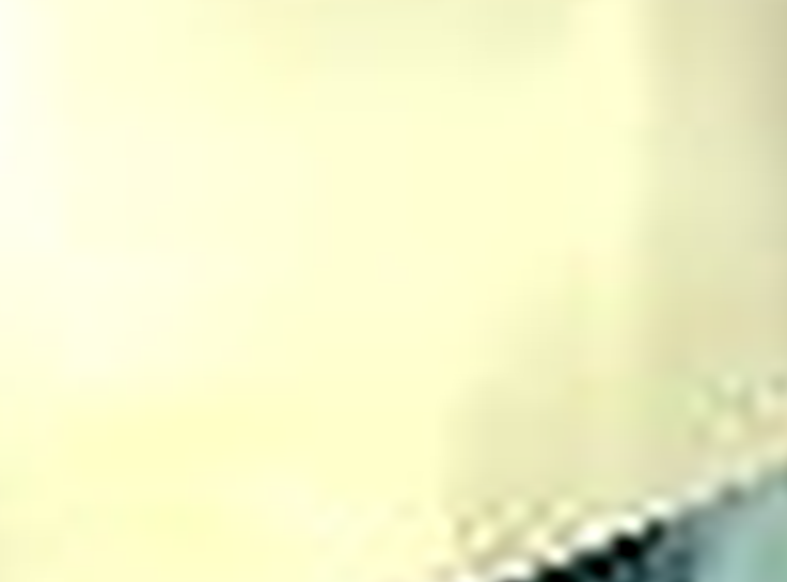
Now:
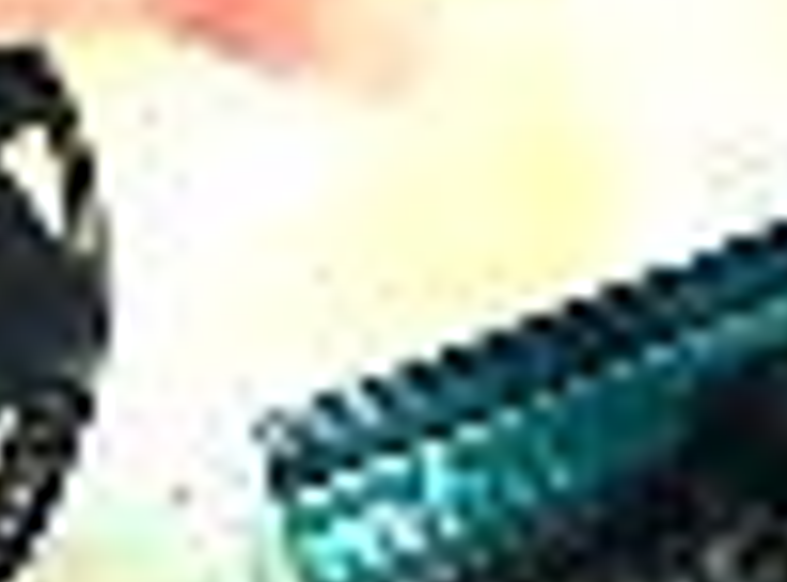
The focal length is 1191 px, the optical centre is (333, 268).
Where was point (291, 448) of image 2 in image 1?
out of view
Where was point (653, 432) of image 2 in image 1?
out of view
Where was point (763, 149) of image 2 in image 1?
out of view
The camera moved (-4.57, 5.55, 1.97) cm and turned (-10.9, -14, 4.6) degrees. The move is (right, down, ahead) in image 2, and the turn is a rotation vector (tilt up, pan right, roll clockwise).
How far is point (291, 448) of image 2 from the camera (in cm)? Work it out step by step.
In image 1: out of view, so can't triangulate
Depth ≈ 30.3 cm
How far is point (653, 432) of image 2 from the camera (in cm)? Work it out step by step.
In image 1: out of view, so can't triangulate
Depth ≈ 36.0 cm
